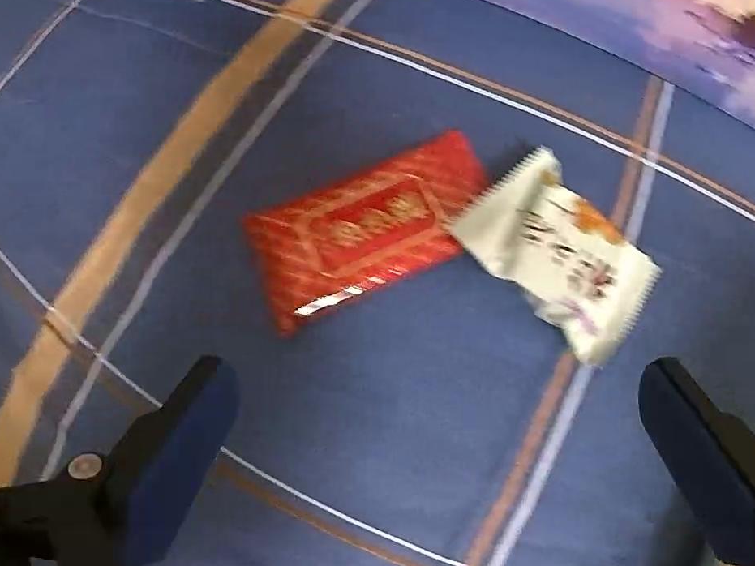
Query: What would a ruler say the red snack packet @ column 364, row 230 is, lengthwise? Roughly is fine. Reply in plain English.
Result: I'd say 0.11 metres.
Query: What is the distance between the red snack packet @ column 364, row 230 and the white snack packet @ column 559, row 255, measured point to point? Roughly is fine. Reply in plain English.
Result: Estimated: 0.09 metres.
